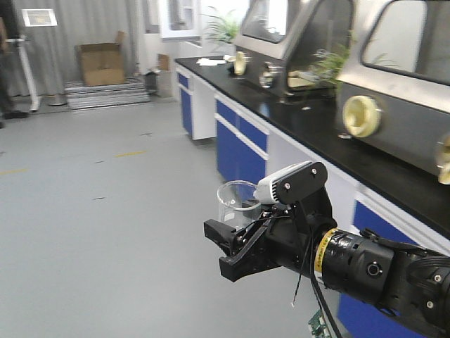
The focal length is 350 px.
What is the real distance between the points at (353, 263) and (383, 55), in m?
1.84
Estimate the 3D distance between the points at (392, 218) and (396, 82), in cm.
44.2
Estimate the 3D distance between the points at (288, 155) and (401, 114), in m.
0.82
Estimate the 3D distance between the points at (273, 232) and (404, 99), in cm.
94.4
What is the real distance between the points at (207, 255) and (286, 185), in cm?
172.9
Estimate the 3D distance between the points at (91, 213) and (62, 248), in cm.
39.2
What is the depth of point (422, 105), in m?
1.04
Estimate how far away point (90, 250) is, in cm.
197.5
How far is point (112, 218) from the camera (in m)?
2.31
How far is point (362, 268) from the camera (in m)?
0.30
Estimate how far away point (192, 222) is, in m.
2.17
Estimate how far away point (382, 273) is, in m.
0.29
